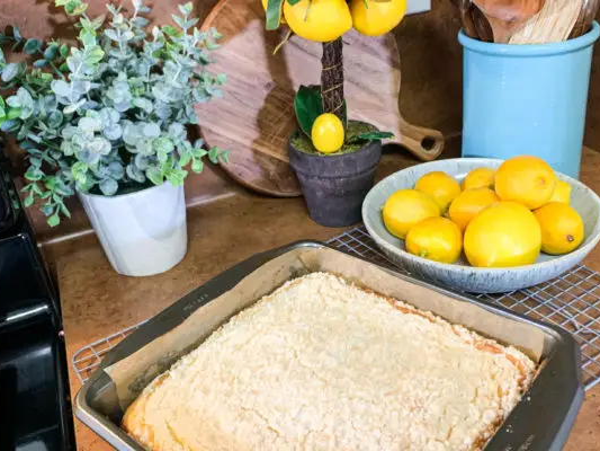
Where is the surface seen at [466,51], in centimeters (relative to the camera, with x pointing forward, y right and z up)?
(85, 23, 24)

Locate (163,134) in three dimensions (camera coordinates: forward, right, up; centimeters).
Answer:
(73, -16, 11)

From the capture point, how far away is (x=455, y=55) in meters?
1.06

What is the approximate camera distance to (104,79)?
0.74 m

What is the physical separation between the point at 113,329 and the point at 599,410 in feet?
1.78

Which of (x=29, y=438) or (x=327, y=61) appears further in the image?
(x=327, y=61)

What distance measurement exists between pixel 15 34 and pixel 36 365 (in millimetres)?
402

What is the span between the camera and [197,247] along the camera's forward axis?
2.94 ft

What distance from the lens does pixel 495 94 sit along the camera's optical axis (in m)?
0.83

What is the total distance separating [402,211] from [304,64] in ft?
1.06

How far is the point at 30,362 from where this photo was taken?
2.43 ft

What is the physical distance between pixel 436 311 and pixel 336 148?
11.4 inches

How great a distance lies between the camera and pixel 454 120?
3.71 ft

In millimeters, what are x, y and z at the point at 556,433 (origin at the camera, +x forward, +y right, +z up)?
(457, 195, -158)

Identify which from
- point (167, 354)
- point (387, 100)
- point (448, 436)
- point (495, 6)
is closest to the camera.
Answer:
point (448, 436)

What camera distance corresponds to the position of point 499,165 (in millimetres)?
846

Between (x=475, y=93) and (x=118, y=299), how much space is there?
57cm

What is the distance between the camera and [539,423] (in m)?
0.47

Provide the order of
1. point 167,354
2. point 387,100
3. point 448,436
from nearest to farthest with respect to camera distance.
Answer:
point 448,436, point 167,354, point 387,100

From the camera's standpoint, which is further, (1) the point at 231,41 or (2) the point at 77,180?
(1) the point at 231,41

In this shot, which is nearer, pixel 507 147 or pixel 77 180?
pixel 77 180

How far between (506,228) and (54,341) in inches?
22.0

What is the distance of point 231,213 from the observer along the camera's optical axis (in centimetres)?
98
